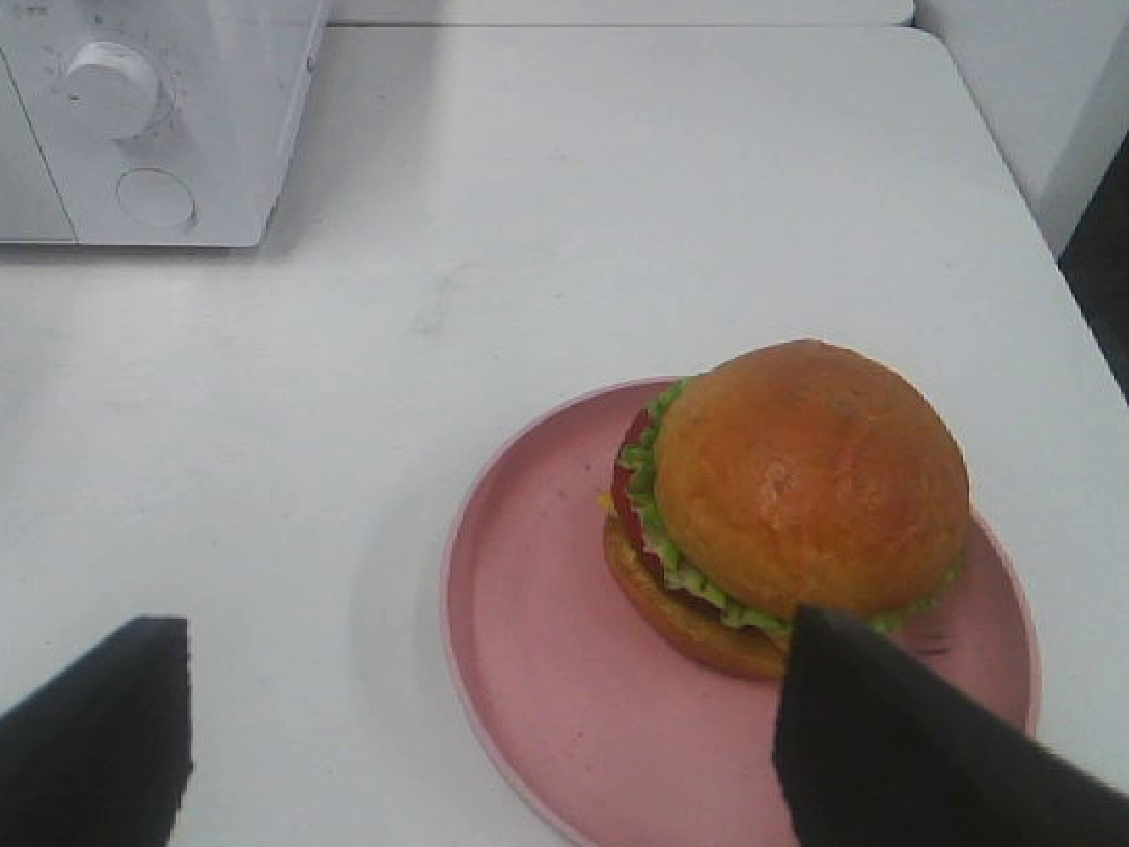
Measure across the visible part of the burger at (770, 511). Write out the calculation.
True size: about 12.3 cm
Endpoints: (614, 575), (951, 438)
Size in pixels = sqrt((951 - 614)^2 + (575 - 438)^2) = 364 px
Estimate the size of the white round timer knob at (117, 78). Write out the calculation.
True size: about 3.8 cm
Endpoints: (93, 128), (132, 50)
Size in pixels = sqrt((132 - 93)^2 + (128 - 50)^2) = 87 px
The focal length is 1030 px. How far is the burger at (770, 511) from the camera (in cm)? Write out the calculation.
Distance = focal length * true size / size in pixels = 1030 * 12.3 / 364 = 34.8 cm
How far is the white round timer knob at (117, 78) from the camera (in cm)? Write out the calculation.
Distance = focal length * true size / size in pixels = 1030 * 3.8 / 87 = 45.0 cm
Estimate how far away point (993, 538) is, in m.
0.390
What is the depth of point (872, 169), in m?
0.591
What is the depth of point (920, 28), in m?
0.720
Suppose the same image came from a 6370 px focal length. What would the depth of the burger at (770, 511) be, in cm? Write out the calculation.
Distance = focal length * true size / size in pixels = 6370 * 12.3 / 364 = 215.2 cm
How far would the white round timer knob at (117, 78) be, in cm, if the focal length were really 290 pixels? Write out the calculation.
Distance = focal length * true size / size in pixels = 290 * 3.8 / 87 = 12.7 cm
